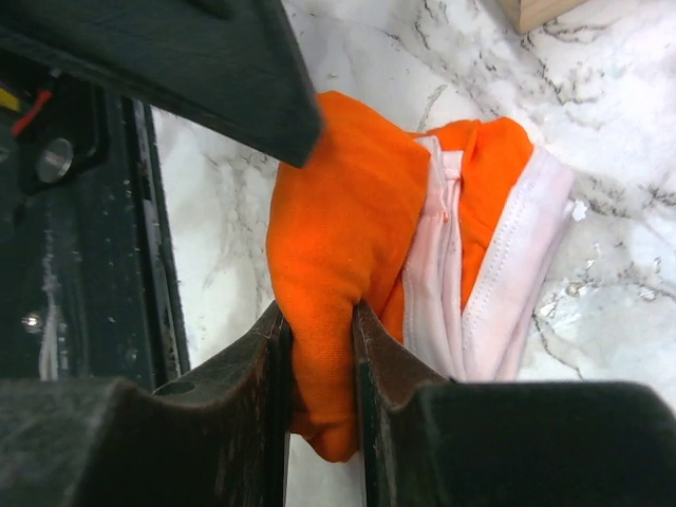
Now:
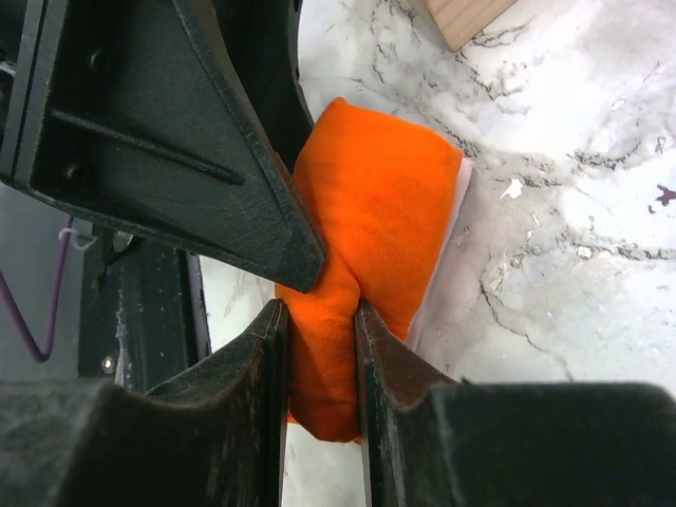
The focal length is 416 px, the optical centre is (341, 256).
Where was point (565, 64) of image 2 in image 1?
[648, 85]
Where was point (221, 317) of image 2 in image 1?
[198, 289]
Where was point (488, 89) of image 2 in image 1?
[557, 90]
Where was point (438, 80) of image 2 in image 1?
[498, 64]
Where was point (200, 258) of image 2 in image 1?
[166, 208]
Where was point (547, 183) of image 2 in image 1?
[615, 212]
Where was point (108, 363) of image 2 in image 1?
[32, 321]
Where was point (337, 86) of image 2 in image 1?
[366, 36]
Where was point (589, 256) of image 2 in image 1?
[652, 298]
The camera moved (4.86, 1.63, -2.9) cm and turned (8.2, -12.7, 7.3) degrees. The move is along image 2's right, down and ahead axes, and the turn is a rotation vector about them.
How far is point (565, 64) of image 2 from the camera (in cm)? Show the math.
Same point in image 1: (648, 85)
Lens distortion: small
Without the rotation = (648, 85) rotated by (-8.2, 12.7, -7.3) degrees = (767, 75)
Shift in x = 767 - 565 = 202 px
Pixels from centre = 767 - 341 = 426 px
Depth = (focal length × move right - pixels from centre × move ahead) / shift = (416 × 4.86 - 426 × (-2.9)) / 202 = (2021.76 - (-1235.4)) / 202 = 3257.16 / 202 = 16.1 cm
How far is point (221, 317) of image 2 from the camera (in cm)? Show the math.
Same point in image 1: (198, 289)
Lens distortion: small
Without the rotation = (198, 289) rotated by (-8.2, 12.7, -7.3) degrees = (302, 359)
Shift in x = 302 - 221 = 81 px
Pixels from centre = 302 - 341 = -39 px
Depth = (focal length × move right - pixels from centre × move ahead) / shift = (416 × 4.86 - (-39) × (-2.9)) / 81 = (2021.76 - 113.1) / 81 = 1908.66 / 81 = 23.6 cm
